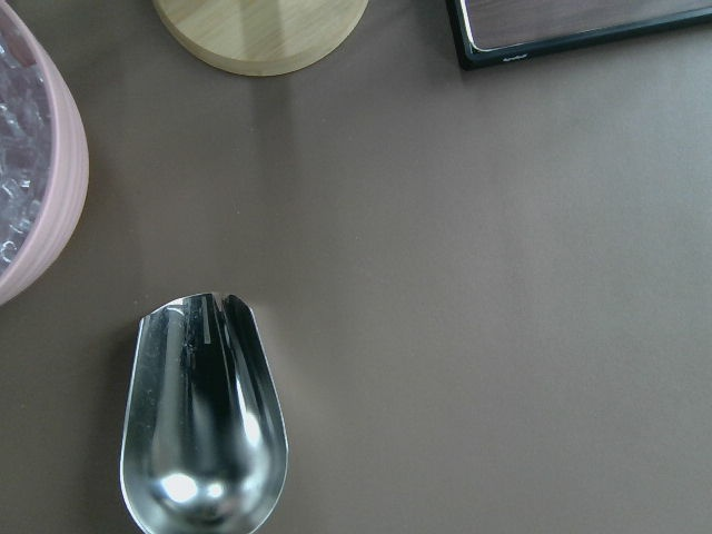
Kindly provide the distance between point (626, 465) and point (408, 346). [centimetres] -> approx. 16.3 centimeters
Kindly provide the distance between point (371, 120) and point (366, 268). [centimetres] -> approx. 10.0 centimeters
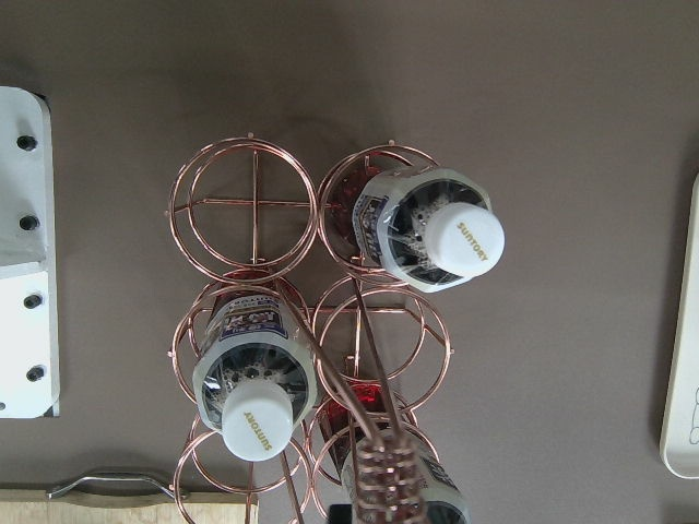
Kindly provide the distance between point (440, 32) and point (560, 274). [centimetres] -> approx. 22.8 centimeters
Kindly provide the distance between point (86, 497) and point (280, 23). [centimetres] -> approx. 42.2 centimeters
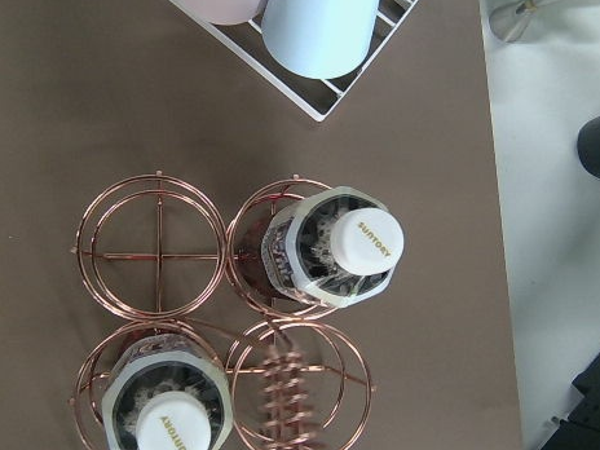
Kindly provide the distance between point (437, 48) and point (25, 268). [centimetres] -> approx. 38.4 centimeters
Kindly provide the distance between point (559, 22) and point (5, 257). [centimetres] -> approx. 59.7 centimeters
